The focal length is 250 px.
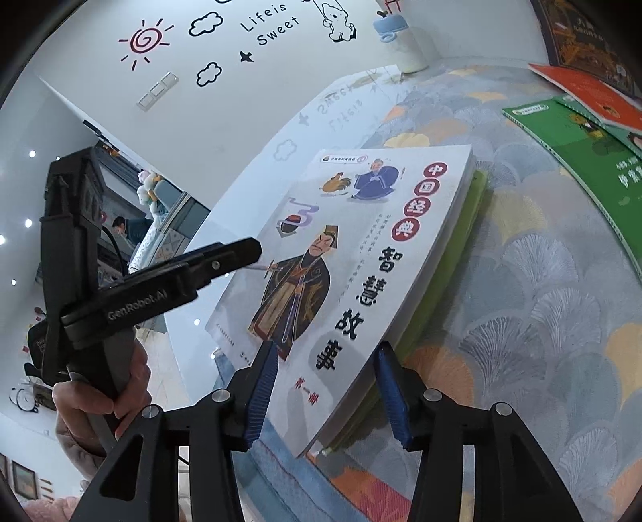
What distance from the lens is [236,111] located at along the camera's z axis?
1.099 m

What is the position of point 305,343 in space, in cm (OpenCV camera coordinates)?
(-1.1, 3.5, 14.4)

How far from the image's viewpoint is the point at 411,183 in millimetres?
153

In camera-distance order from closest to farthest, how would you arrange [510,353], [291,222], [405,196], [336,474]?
[510,353]
[336,474]
[405,196]
[291,222]

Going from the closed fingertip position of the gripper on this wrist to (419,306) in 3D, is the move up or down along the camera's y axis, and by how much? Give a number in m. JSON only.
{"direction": "up", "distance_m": 0.024}

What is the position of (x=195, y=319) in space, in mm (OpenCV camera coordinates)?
(-182, 48, 315)

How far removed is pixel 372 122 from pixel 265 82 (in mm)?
1345

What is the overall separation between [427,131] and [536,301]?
0.674ft

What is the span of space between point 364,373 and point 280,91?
1.647 m

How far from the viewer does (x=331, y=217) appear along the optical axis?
18.2 cm

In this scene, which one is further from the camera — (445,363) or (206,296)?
(206,296)

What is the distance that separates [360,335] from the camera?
12.5 centimetres

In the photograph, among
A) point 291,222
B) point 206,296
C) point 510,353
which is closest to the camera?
point 510,353

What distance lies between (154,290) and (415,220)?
14.8 centimetres

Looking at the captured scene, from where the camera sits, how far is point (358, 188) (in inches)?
7.12

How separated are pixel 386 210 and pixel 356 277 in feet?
0.168

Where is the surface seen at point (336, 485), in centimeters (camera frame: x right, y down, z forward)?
(0.8, 12.6, 11.8)

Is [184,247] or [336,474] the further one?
[184,247]

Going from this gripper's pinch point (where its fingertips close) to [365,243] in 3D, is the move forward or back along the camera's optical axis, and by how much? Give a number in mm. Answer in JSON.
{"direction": "forward", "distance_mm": 23}

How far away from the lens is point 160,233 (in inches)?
51.37

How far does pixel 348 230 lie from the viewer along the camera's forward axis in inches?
6.53

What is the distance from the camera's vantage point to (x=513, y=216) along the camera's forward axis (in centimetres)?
12.8

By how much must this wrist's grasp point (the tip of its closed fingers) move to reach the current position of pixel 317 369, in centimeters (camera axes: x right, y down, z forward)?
(-0.5, 1.0, 0.1)

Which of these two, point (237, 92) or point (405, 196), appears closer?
point (405, 196)

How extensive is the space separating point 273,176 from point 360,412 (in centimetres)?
37.4

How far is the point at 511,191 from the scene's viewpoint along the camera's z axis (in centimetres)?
13.5

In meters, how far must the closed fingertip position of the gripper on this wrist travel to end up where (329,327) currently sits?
0.016
